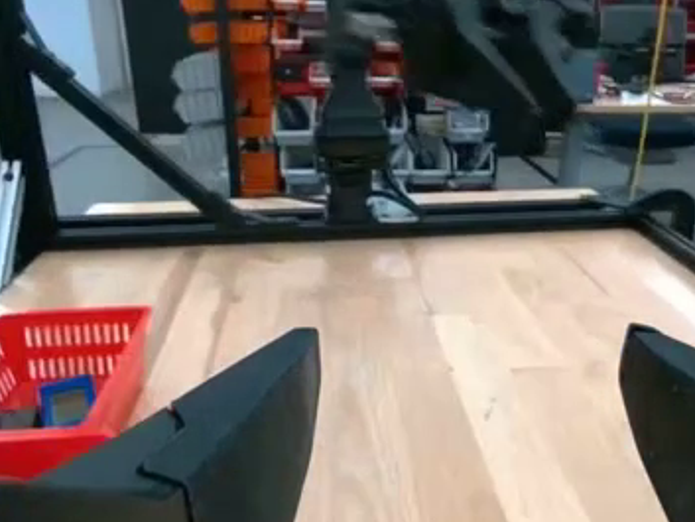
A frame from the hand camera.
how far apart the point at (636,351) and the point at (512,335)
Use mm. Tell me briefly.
Around 464 mm.
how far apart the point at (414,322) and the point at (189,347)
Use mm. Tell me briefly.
Around 194 mm.
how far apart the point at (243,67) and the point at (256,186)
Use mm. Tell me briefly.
Around 483 mm.
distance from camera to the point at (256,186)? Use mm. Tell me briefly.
Roughly 2733 mm.
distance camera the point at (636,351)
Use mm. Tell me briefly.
Somewhere near 97 mm.
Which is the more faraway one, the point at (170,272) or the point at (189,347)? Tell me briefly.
The point at (170,272), it's more distant.
